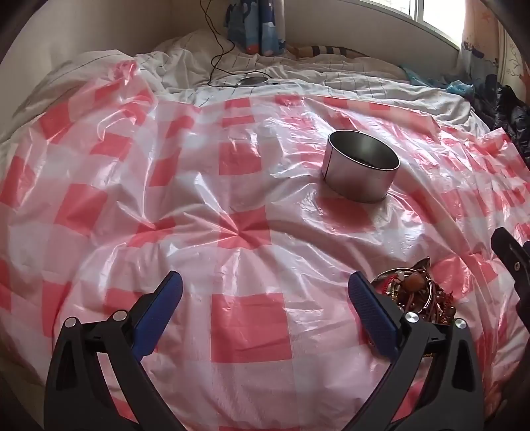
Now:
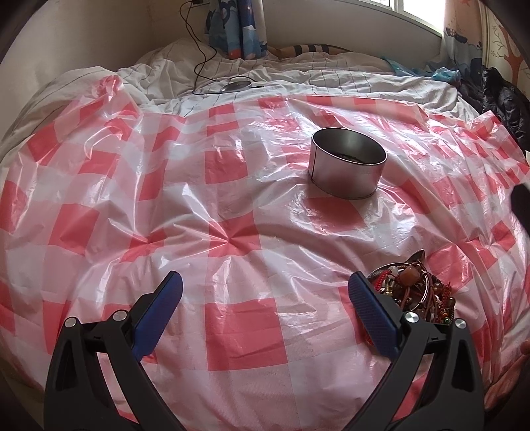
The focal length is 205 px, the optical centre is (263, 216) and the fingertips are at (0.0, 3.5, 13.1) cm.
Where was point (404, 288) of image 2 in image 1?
[408, 293]
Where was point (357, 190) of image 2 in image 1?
[368, 194]
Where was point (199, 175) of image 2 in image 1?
[212, 166]
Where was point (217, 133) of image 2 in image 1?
[232, 125]
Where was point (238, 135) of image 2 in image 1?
[254, 130]
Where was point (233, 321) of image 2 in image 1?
[240, 314]
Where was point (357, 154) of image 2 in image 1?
[371, 159]
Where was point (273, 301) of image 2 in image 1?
[281, 296]
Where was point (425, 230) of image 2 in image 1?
[431, 239]
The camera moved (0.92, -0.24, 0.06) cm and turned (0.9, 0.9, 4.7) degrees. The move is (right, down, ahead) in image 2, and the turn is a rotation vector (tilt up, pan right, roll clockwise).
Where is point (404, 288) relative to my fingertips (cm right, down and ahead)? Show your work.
In image 1: (408, 293)
Lens distortion: too large to triangulate
Estimated depth ≈ 13.5 cm
Right of the camera ≈ 11.9 cm
Down from the camera ≈ 6.1 cm
Offset = (right, down, depth) - fingertips = (11.9, 6.1, 13.5) - (0.0, 3.5, 13.1) = (11.9, 2.6, 0.4) cm
Would closing now pinch that exact spot? no
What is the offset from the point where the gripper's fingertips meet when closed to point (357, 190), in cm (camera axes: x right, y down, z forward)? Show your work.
In image 1: (368, 194)
Lens distortion: too large to triangulate
Estimated depth ≈ 22.2 cm
Right of the camera ≈ 11.1 cm
Down from the camera ≈ -3.0 cm
Offset = (right, down, depth) - fingertips = (11.1, -3.0, 22.2) - (0.0, 3.5, 13.1) = (11.1, -6.5, 9.1) cm
Would closing now pinch that exact spot? no
